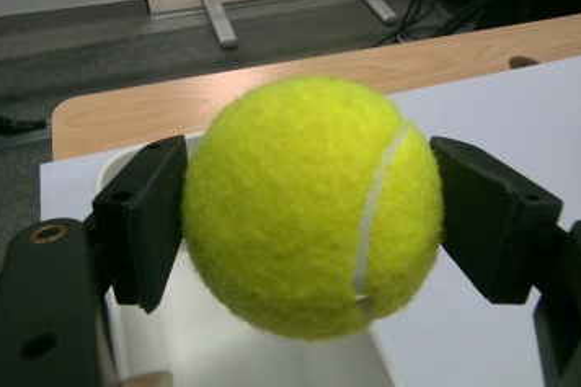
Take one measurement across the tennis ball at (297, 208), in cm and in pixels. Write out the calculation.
Physical size ≈ 6.6 cm
Endpoints: (183, 208), (441, 208)
Size in pixels = 441 − 183 = 258 px
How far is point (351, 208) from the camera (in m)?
0.08
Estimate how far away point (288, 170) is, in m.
0.08
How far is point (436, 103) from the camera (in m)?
0.36
